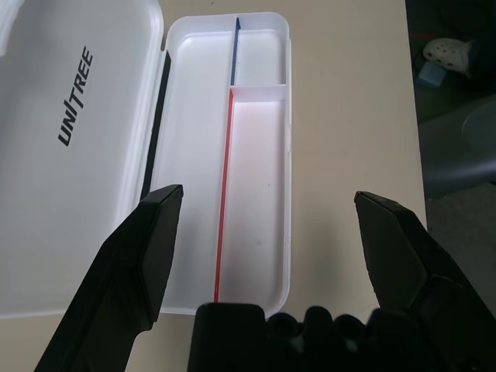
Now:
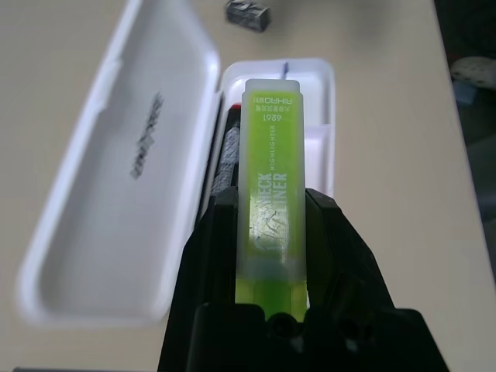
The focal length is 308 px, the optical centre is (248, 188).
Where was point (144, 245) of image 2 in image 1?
[77, 221]
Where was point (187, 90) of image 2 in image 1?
[126, 46]
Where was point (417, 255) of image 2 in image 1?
hidden
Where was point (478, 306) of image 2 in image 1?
hidden
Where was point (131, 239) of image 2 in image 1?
[59, 215]
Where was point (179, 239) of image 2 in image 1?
[122, 213]
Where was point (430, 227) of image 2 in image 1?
hidden
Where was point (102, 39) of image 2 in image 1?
out of view
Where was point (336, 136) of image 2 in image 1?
[294, 98]
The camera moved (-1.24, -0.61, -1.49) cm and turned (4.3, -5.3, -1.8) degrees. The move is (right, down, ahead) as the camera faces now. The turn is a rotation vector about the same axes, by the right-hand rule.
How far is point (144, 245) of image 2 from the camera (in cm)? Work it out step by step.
In image 1: (77, 221)
Lens distortion: small
With the camera's turn undone = (77, 221) rotated by (-4.3, 5.3, 1.8) degrees = (110, 238)
Parallax in x = 110 - 144 = -34 px
Pixels from centre = 110 - 248 = -138 px
Depth = (focal length * move right - pixels from centre * move ahead) / parallax = (308 * (-1.24) - (-138) * (-1.49)) / (-34) = (-381.92 - 205.62) / (-34) = -587.54 / (-34) = 17.3 cm
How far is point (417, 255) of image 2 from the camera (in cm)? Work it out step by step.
In image 1: hidden, so can't triangulate
Depth: about 18.1 cm
